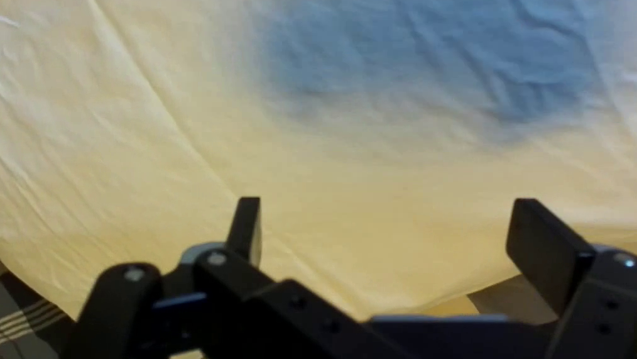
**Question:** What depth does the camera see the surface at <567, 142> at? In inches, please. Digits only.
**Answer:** 8.1

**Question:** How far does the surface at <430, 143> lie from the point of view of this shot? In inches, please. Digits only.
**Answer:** 8.4

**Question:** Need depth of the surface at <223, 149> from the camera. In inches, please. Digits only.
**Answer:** 9.4

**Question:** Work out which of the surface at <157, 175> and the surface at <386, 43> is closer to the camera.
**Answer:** surface at <386, 43>

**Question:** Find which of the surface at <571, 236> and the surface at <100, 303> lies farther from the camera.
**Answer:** surface at <571, 236>

